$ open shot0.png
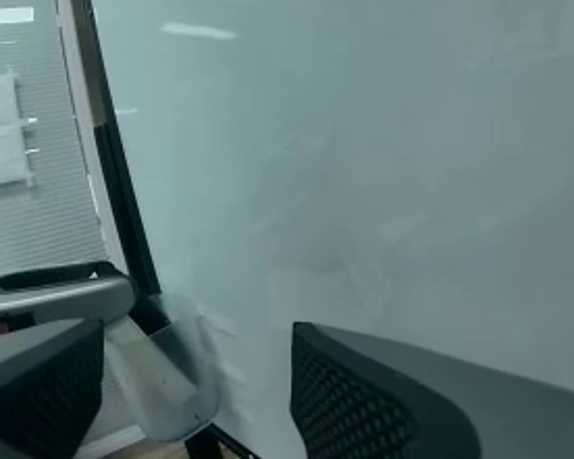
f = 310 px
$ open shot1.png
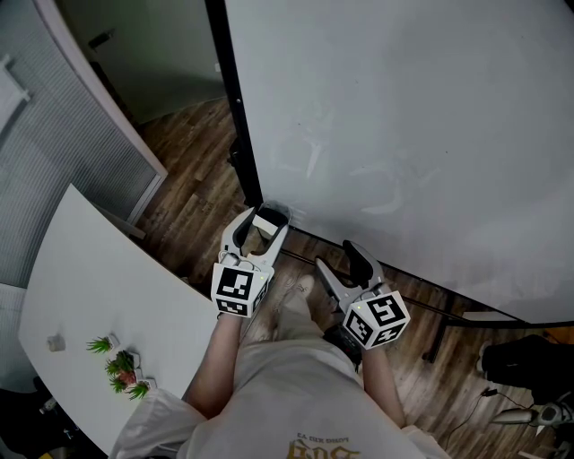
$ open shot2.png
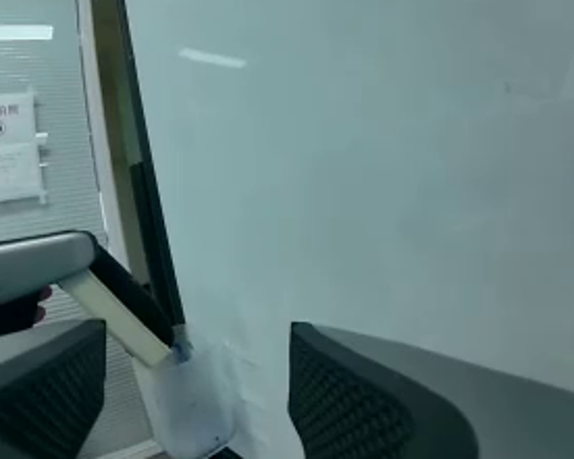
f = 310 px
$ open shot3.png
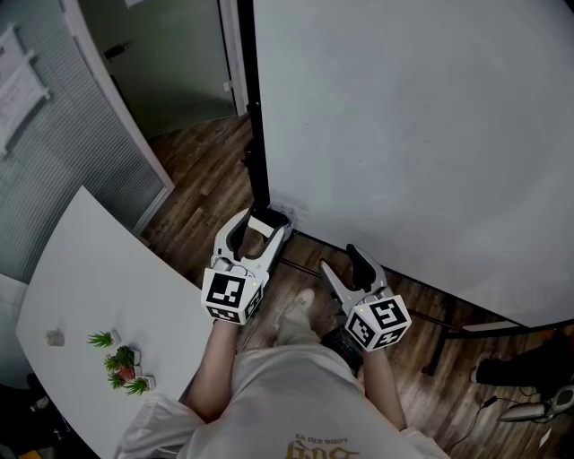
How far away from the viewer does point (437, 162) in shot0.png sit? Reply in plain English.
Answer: The z-distance from the camera to point (437, 162) in shot0.png is 3.9 inches.
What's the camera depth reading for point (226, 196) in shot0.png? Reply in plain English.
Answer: Measured from the camera, point (226, 196) in shot0.png is 6.8 inches away.
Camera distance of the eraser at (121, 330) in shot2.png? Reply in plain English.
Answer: Seen from the camera, the eraser at (121, 330) in shot2.png lies at a depth of 7.3 inches.
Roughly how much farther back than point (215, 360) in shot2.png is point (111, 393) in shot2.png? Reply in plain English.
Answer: The additional distance from the camera to point (111, 393) in shot2.png, beyond point (215, 360) in shot2.png, is 34.5 inches.
